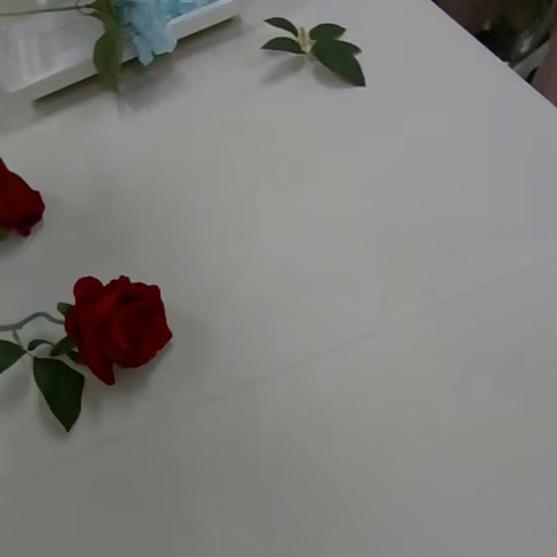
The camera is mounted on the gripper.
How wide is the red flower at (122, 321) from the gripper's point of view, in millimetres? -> About 77 mm across.
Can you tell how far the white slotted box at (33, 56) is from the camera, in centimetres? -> Depth: 75.2 cm.
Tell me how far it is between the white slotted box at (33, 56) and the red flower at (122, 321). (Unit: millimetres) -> roughly 569 mm
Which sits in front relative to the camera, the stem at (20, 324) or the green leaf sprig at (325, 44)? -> That's the stem.
